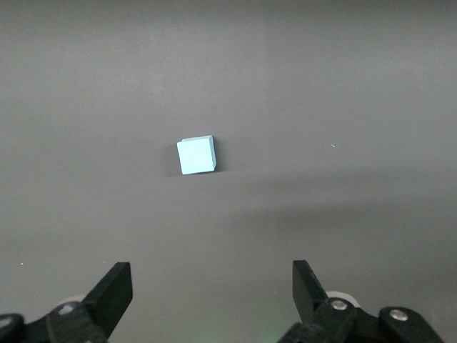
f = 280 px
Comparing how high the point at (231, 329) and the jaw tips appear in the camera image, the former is lower.
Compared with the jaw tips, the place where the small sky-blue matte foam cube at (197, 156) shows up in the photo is higher.
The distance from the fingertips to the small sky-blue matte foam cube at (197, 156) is 0.348 meters.
